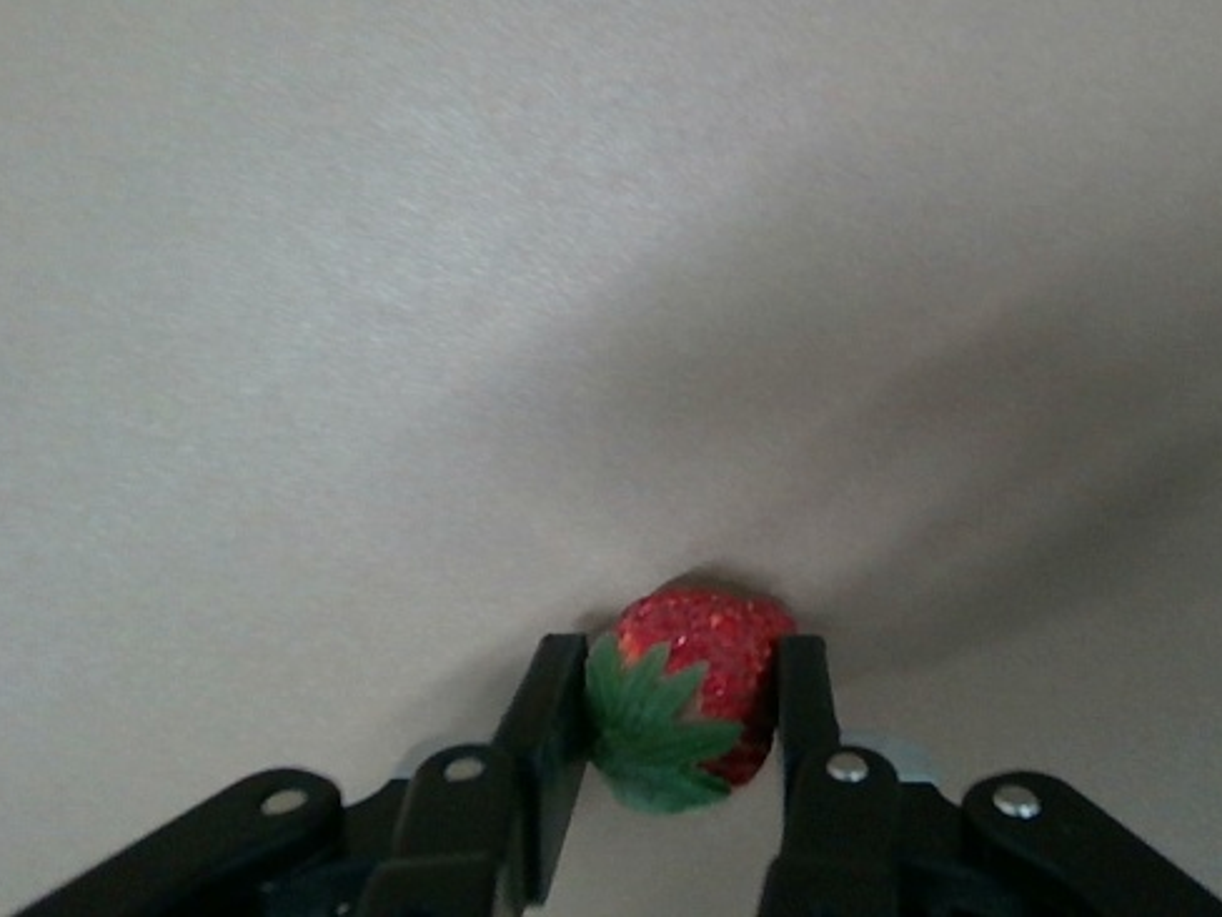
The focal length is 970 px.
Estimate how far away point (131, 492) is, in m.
0.17
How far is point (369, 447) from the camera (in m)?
0.17
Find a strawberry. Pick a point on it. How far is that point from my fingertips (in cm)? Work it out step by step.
Where the fingertips would meet: at (677, 693), depth ≈ 16.4 cm
Strawberry: at (684, 667), depth ≈ 14.7 cm
Ahead = object depth − fingertip depth = 14.7 − 16.4 = -1.7 cm
Right of the fingertips ≈ 0.2 cm
Down from the fingertips ≈ -1.1 cm
Distance = √(ahead² + right² + down²) = √((-1.7)² + 0.2² + (-1.1)²) = 2.0 cm
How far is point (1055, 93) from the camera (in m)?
0.16
